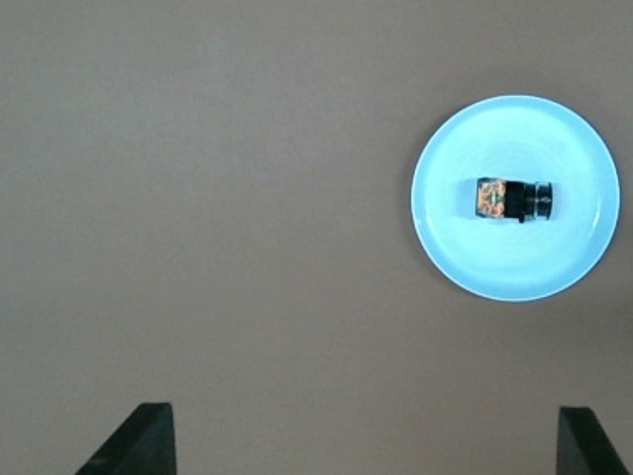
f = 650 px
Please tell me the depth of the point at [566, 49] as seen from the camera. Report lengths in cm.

55.9 cm

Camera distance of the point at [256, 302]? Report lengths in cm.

64.0 cm

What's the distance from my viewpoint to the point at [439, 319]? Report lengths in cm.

60.9 cm

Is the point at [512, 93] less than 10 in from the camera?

No

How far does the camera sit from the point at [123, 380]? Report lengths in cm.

67.4 cm

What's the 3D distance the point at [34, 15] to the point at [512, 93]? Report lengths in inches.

18.1 in

